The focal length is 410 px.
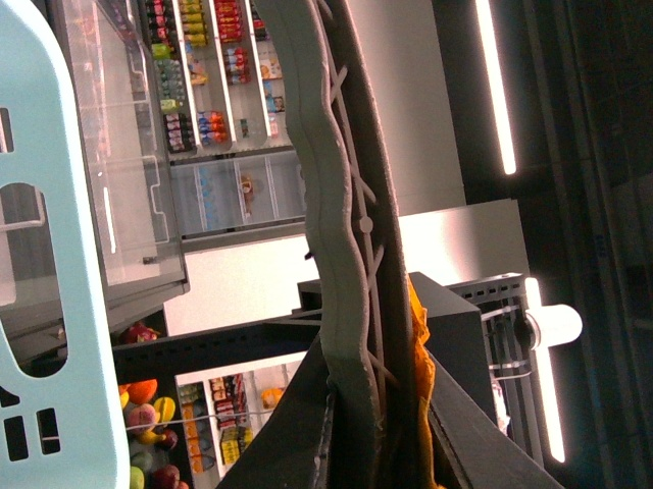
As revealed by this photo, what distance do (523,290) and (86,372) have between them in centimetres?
73.6

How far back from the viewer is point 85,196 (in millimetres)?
233

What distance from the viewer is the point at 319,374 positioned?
0.07 meters

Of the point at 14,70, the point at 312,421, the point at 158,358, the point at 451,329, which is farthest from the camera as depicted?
the point at 158,358

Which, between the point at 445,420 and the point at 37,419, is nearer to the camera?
the point at 445,420

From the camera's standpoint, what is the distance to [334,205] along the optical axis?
7.1 cm

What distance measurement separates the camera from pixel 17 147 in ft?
0.71

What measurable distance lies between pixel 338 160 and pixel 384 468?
54 mm

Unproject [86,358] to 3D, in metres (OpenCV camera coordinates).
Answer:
(-0.134, 0.061, 0.225)

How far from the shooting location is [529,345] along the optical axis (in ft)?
2.54

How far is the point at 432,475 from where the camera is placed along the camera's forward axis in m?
0.07

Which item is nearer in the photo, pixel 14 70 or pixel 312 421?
pixel 312 421

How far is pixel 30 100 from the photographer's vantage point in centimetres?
21.7

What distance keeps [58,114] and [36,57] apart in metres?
0.03

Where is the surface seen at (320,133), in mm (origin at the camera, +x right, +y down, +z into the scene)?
(-1, -20, 71)

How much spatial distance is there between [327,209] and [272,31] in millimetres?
35

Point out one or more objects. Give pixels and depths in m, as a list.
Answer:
- grey basket handle (342, 234): 0.070 m
- pale blue basket (51, 204): 0.219 m

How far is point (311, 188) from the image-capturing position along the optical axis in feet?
0.24
